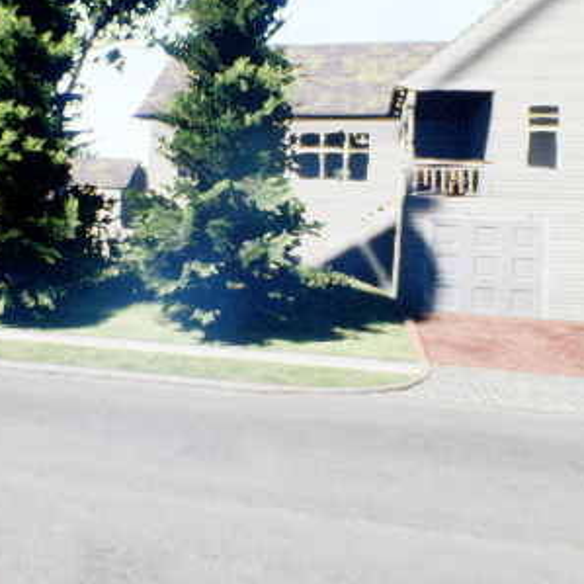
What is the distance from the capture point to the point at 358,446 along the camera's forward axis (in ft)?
26.7

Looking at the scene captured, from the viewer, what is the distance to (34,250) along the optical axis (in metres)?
15.5

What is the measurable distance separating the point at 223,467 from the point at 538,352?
10539 millimetres

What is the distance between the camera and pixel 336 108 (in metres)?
24.4

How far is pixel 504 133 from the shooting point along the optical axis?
748 inches

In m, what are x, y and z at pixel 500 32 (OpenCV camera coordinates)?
(6.15, -7.81, 18.74)

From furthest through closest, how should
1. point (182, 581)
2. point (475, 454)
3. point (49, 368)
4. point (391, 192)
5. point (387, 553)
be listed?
point (391, 192)
point (49, 368)
point (475, 454)
point (387, 553)
point (182, 581)

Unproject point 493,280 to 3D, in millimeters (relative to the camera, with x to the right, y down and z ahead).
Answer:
(5853, -459, 19445)

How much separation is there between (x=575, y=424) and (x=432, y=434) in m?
2.44

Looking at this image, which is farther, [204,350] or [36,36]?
[36,36]

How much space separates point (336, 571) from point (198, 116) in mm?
10990

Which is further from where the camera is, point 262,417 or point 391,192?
point 391,192

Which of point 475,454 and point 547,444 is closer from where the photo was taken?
point 475,454

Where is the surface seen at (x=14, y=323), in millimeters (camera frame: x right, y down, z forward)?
(-7399, 805, 16033)

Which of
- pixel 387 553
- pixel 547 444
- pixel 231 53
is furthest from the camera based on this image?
pixel 231 53

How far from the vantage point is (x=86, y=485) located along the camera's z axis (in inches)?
247

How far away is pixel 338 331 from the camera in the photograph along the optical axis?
639 inches

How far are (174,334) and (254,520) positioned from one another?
957cm

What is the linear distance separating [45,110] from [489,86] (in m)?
12.8

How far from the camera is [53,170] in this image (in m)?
15.1

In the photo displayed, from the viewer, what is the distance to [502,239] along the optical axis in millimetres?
19316

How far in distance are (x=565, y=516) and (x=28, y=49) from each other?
47.9 ft

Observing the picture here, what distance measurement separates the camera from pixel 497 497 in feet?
22.5
